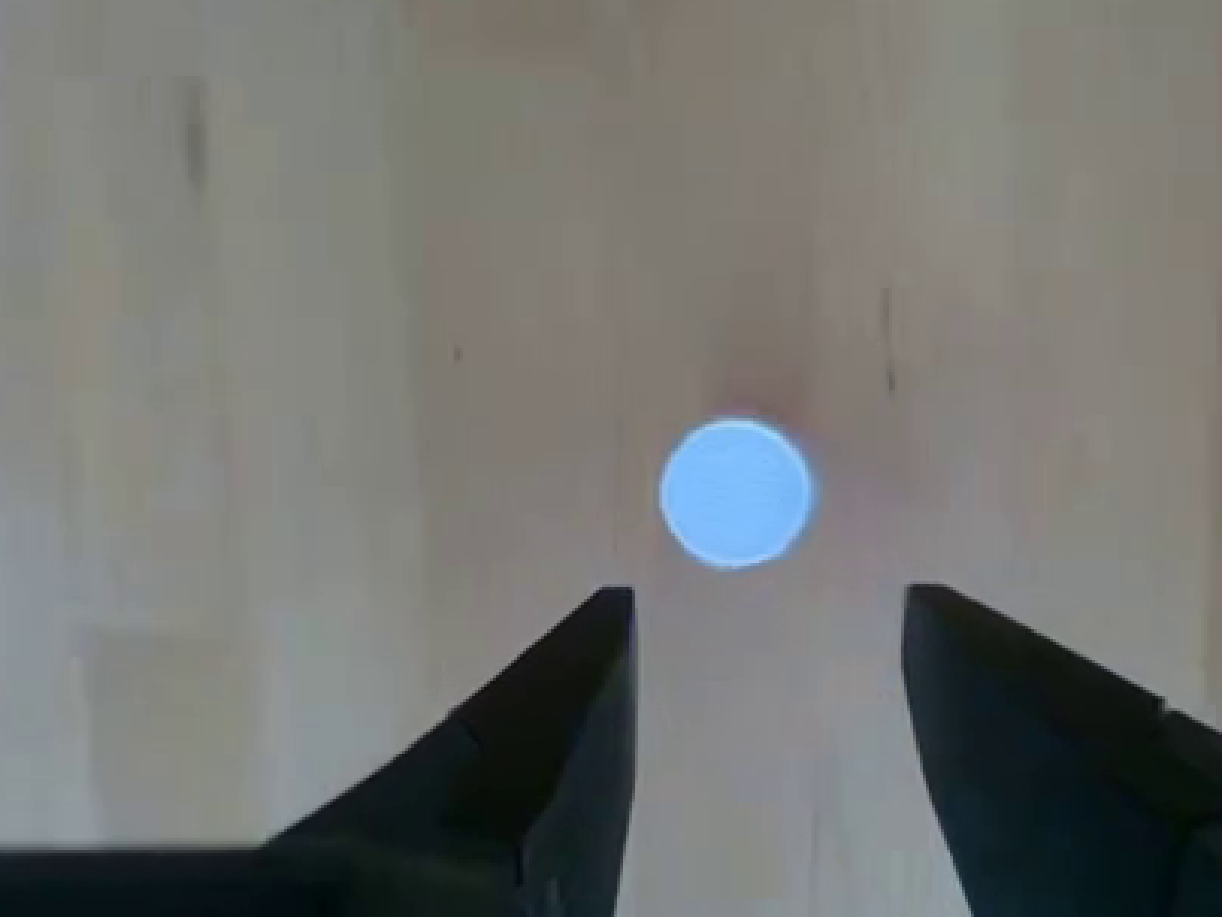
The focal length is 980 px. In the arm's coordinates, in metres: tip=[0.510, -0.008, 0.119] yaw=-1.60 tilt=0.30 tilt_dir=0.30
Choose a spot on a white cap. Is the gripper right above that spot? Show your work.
White cap: pixel (736, 497)
Spot straight below the gripper: (778, 547)
Offset right in the picture ≈ -0.008 m
Offset up in the picture ≈ 0.009 m
Picture right, in the arm's axes = (cos(yaw), sin(yaw)) = (cos(-1.60), sin(-1.60)) = (-0.029, -1.000)
Picture up, in the arm's axes = (-sin(yaw), cos(yaw)) = (1.000, -0.029)
Move = offset right × picture right + offset up × picture up = -0.008 × (-0.029, -1.000) + 0.009 × (1.000, -0.029) = (0.009, 0.008) m
Goal = tip + move = (0.510, -0.008) + (0.009, 0.008) = (0.519, 0.000) m
Distance to move = √(0.009² + 0.008²) = 0.012 m
Lined up (within 0.02 m)? 0.012 < 0.02, so yes
